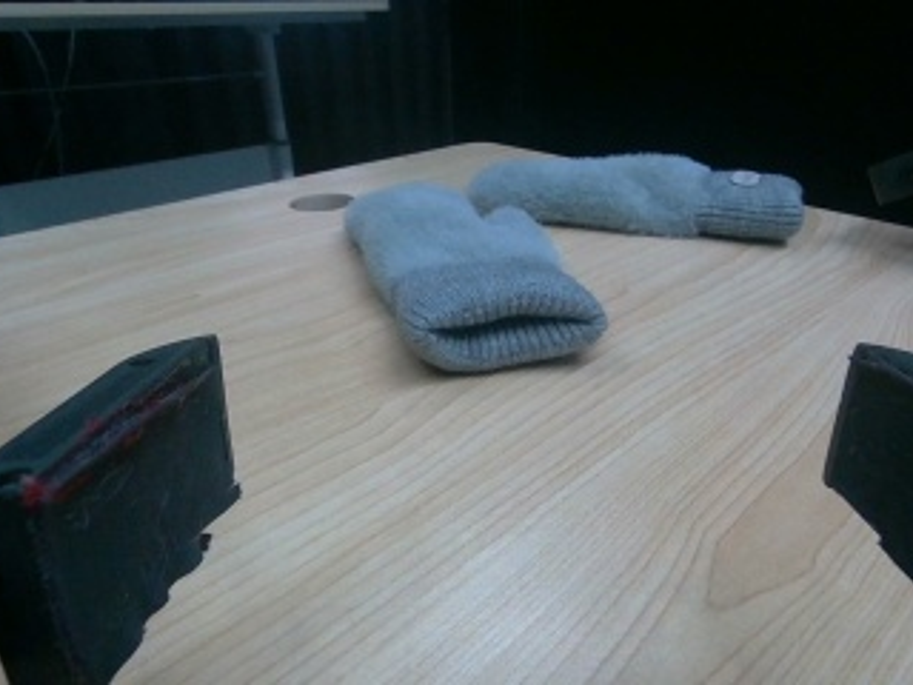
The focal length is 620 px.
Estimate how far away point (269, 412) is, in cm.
23.4
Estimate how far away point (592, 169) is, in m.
0.413
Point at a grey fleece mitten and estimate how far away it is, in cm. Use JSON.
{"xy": [631, 192], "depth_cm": 39.8}
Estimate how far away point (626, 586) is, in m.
0.162
